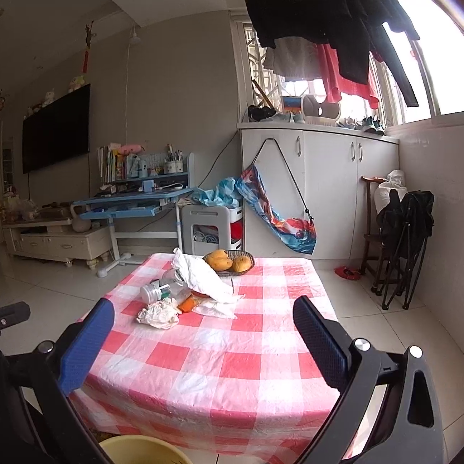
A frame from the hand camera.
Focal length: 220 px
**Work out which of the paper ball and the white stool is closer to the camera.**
The paper ball

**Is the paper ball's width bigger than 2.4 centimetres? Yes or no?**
Yes

